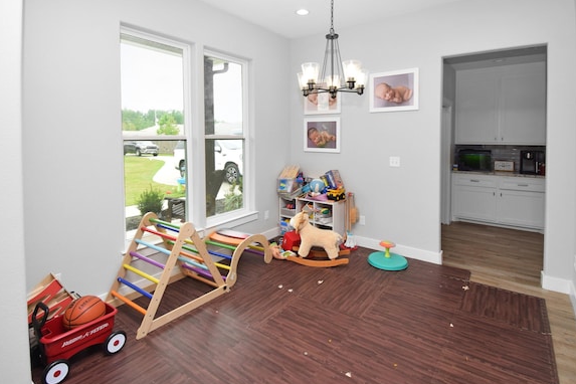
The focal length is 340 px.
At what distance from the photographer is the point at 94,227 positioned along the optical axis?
2742 millimetres

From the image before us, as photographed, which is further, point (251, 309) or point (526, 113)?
point (526, 113)

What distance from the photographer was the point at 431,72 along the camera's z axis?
3.65m

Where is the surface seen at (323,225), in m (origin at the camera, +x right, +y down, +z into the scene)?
(0.45, 0.43, 4.29)

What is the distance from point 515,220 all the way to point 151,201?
205 inches

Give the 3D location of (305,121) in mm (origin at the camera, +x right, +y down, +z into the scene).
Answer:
(235, -971, 4644)

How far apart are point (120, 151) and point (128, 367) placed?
1.66 meters

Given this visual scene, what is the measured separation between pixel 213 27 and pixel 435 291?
3.45 metres

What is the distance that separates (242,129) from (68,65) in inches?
80.0

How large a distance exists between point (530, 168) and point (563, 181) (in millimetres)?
2621

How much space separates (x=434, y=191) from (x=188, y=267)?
9.03ft

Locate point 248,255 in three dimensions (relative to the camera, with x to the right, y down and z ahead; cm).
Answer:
(-47, 76, 405)

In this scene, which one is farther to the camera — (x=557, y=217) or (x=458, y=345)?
(x=557, y=217)

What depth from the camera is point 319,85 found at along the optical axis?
11.2 feet

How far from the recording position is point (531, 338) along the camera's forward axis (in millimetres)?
2379

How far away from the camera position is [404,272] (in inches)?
141

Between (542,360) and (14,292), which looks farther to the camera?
(542,360)

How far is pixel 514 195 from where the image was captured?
5207 mm

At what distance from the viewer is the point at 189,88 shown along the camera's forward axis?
11.3ft

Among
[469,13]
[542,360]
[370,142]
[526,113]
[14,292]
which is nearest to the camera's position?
[14,292]

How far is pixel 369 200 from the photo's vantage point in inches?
168

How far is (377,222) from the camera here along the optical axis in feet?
13.9

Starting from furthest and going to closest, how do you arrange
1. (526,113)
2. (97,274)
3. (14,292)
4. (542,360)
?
(526,113) > (97,274) > (542,360) > (14,292)
